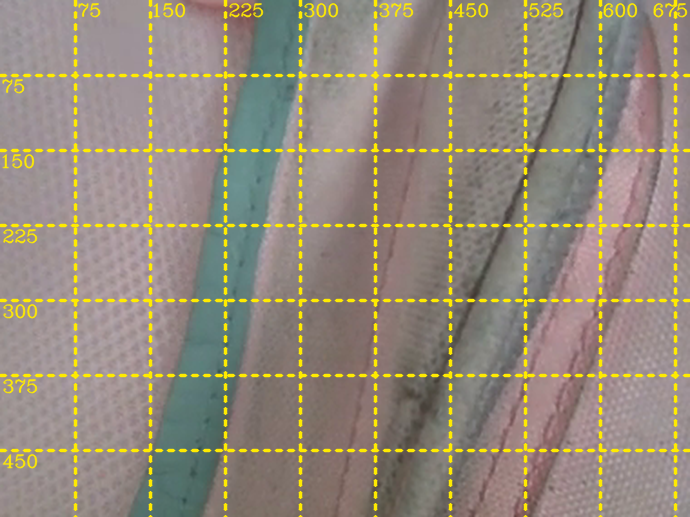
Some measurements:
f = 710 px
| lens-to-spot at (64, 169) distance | 4.6 inches |
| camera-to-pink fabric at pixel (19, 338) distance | 4.3 inches |
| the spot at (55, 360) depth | 4.3 inches |
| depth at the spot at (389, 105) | 4.5 inches |
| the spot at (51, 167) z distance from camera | 4.6 inches |
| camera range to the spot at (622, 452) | 4.6 inches |
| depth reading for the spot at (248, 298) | 4.4 inches |
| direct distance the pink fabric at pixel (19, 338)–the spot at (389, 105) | 2.7 inches |
